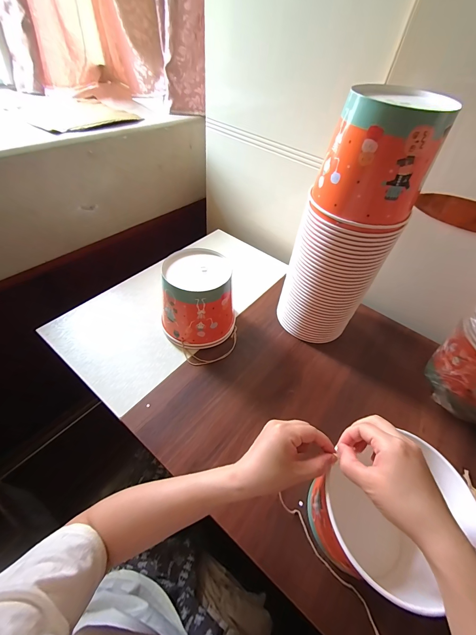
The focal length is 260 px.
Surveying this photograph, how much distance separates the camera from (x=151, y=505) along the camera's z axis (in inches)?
12.07

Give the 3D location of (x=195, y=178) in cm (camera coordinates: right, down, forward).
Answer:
(-16.9, -55.0, 104.9)

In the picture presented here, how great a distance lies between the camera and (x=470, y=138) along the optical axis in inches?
27.91

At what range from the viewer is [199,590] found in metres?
0.502

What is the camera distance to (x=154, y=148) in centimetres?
89.7

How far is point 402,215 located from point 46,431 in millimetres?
1390

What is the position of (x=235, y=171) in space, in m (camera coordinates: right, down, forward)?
(-0.010, -0.482, 0.873)

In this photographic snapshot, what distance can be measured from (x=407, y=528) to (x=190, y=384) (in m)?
0.369

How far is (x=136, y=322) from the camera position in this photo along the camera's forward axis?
0.604 metres

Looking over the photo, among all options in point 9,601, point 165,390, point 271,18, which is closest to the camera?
point 9,601

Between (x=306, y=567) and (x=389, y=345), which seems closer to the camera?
(x=306, y=567)

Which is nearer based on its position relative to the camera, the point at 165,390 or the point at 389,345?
the point at 165,390

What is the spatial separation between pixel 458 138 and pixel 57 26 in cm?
141.8

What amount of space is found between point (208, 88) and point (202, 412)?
0.852m

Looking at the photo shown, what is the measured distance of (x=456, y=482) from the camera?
0.304 metres

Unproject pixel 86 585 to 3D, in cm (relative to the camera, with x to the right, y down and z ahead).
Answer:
(-14.8, 26.2, 25.8)

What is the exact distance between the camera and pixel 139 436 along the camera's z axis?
435 mm

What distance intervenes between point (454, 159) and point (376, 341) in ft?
1.953

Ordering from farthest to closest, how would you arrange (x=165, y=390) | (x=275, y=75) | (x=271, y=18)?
(x=275, y=75)
(x=271, y=18)
(x=165, y=390)

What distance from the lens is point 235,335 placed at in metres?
0.588

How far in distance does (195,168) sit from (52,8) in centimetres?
73.9

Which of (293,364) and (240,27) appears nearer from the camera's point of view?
(293,364)

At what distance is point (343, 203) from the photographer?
0.381 m
